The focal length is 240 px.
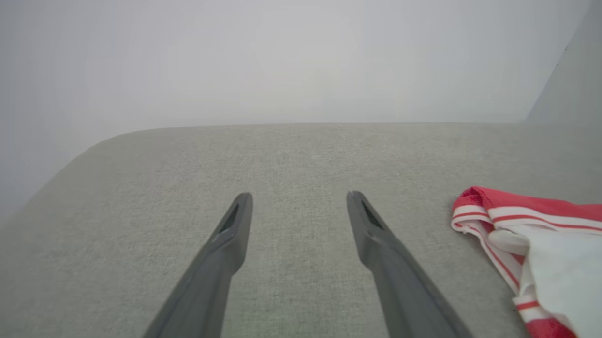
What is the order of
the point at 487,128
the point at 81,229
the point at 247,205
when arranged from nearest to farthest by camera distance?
1. the point at 247,205
2. the point at 81,229
3. the point at 487,128

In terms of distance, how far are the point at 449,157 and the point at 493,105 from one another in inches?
18.84

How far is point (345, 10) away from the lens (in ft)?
1.510

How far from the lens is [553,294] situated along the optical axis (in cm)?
15.2

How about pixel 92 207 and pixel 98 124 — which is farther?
pixel 98 124

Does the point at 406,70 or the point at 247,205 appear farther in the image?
the point at 406,70

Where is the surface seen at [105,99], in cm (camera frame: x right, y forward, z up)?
(-44.2, 51.6, 15.8)

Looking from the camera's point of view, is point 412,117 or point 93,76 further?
point 412,117

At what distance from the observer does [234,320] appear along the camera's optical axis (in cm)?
16.1

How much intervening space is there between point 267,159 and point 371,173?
0.431ft

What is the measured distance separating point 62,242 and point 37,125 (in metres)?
0.538

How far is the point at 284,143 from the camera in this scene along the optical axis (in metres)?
0.348

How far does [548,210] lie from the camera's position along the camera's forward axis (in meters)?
0.195

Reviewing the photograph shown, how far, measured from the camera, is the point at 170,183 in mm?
277

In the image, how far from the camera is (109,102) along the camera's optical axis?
1.707 feet

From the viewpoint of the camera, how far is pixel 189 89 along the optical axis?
52.3cm

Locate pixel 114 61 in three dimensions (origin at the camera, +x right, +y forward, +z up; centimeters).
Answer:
(-39.0, 47.3, 22.5)

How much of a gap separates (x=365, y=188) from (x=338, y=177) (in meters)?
0.033

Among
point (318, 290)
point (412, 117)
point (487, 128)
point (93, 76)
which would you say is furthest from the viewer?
point (412, 117)

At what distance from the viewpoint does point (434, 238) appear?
0.206 m

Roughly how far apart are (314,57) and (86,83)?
498mm

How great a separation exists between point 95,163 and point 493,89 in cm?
86.0

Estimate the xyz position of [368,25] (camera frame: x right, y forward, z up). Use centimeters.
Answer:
(14.0, 48.2, 30.0)
